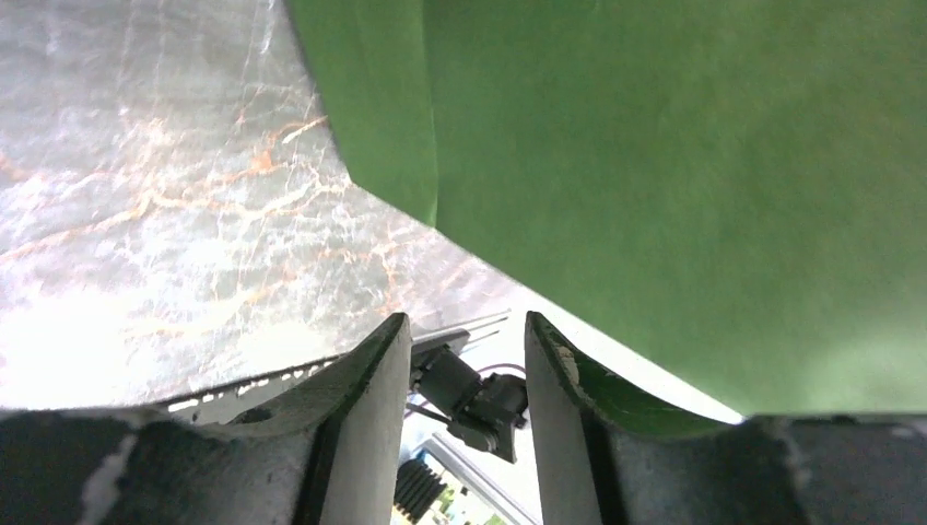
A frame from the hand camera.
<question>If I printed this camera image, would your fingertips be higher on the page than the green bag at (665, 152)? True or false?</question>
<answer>false</answer>
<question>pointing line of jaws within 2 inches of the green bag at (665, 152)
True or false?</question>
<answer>false</answer>
